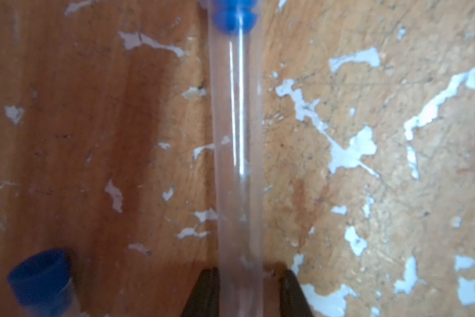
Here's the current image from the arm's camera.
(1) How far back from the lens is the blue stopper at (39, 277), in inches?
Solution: 3.5
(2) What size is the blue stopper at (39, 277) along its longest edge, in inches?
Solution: 0.9
